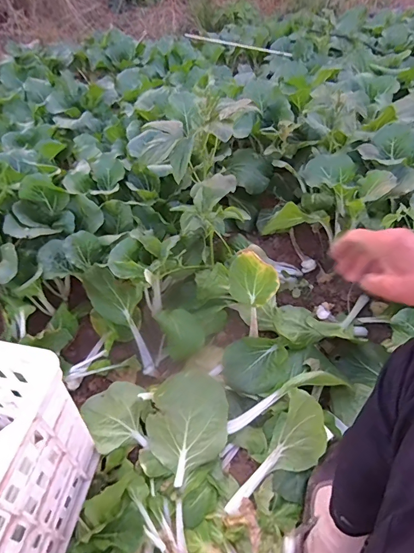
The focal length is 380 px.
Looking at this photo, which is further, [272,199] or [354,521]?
[272,199]

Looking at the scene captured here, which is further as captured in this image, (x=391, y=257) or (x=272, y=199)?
(x=272, y=199)

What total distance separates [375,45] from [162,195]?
1.367m

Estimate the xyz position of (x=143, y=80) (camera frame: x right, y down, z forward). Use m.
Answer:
(-0.206, -0.640, 1.237)

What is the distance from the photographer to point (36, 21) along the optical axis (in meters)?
2.278

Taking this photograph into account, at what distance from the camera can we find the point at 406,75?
129.5 centimetres

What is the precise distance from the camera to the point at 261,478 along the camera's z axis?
2.107ft

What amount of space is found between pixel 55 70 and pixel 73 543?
160.9cm

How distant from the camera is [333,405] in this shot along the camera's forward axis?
28.83 inches

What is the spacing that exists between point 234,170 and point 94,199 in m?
0.381

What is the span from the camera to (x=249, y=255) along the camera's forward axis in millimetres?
758

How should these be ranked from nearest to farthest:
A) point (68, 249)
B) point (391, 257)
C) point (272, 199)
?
point (391, 257) < point (68, 249) < point (272, 199)

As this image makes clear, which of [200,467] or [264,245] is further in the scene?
[264,245]

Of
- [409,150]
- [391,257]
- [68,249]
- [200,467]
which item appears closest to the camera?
[391,257]

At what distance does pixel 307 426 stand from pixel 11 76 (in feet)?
4.974

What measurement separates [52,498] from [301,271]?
69.2cm

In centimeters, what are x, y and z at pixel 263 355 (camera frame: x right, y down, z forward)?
(11.2, 15.6, 75.1)

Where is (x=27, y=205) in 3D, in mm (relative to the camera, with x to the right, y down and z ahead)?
(-374, -147, 799)

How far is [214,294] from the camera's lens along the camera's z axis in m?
0.799

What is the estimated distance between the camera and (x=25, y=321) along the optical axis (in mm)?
758

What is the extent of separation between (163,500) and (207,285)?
37.6 centimetres

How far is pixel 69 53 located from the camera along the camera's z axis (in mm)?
1551

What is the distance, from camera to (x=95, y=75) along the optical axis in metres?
1.650
